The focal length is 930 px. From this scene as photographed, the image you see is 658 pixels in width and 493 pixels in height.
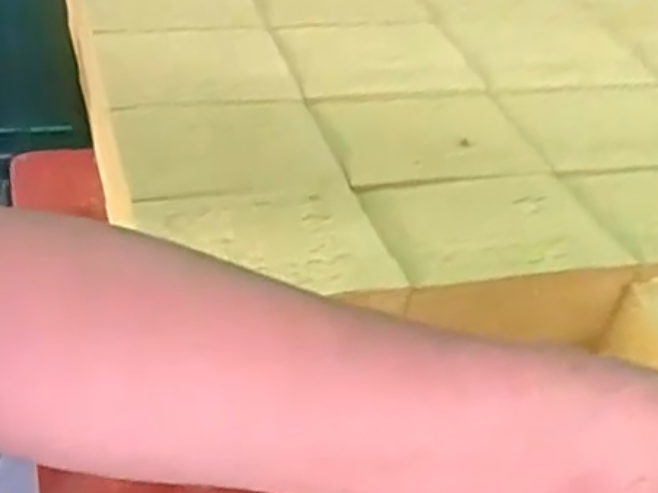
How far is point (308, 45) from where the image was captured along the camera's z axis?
84.4 centimetres

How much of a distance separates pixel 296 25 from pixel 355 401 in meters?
0.628

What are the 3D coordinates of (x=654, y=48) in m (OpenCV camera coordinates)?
(0.299, -0.185, 0.946)

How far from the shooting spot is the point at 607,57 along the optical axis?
0.884m

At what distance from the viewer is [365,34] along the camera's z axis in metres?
0.873

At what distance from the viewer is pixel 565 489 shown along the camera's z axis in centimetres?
28.3

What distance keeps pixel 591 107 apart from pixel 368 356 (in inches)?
23.46

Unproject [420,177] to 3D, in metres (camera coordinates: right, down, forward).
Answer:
(0.065, -0.051, 0.710)

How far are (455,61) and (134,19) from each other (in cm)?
28.3

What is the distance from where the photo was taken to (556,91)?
840 millimetres

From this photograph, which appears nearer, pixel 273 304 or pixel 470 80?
pixel 273 304

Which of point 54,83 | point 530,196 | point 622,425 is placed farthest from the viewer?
point 54,83

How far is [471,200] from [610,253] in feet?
0.321

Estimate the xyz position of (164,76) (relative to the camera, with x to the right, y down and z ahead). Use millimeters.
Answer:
(-139, -144, 775)

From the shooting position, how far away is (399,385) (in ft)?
0.930

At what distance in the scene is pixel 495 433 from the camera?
0.281m

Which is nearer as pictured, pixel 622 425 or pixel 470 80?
pixel 622 425

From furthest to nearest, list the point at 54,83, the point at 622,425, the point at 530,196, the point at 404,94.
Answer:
the point at 54,83 > the point at 404,94 > the point at 530,196 > the point at 622,425

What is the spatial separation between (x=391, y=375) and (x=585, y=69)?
0.645 metres

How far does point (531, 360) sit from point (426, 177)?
0.435 meters

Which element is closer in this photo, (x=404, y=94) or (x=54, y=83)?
(x=404, y=94)

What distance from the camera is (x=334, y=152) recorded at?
0.694 meters

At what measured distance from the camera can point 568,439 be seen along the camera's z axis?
278 mm
